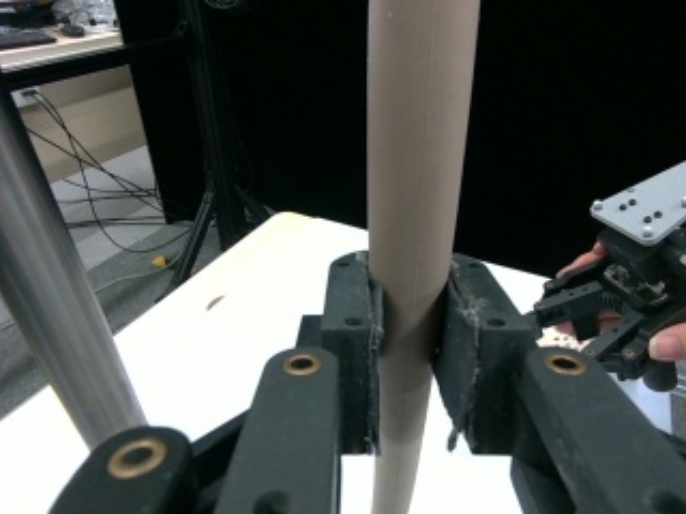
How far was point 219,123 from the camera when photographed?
141.9 centimetres

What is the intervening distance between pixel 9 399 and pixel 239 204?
32.70 inches

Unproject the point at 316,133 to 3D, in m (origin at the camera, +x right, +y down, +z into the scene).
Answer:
(-0.079, -0.371, 1.402)

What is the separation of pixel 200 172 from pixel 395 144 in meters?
1.583

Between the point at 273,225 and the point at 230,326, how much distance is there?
0.807ft

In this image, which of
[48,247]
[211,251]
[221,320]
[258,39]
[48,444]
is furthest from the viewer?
[211,251]

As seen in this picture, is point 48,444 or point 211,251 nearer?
point 48,444

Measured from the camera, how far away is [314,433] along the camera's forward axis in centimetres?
5.6

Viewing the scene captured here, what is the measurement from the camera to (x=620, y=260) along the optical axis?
0.984 feet

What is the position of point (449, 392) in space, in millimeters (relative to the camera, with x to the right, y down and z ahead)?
(21, 27, 91)

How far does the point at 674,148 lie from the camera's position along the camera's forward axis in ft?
3.334

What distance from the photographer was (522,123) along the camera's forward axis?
3.713 ft

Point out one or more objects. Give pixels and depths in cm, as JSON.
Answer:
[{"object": "handle", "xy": [419, 161], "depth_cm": 7.7}]

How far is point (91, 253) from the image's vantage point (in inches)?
67.58

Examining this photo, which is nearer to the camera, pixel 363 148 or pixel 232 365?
pixel 232 365

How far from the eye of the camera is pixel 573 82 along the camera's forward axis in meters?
1.041

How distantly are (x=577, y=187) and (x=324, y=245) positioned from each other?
0.789 m

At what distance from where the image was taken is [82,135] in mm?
1530
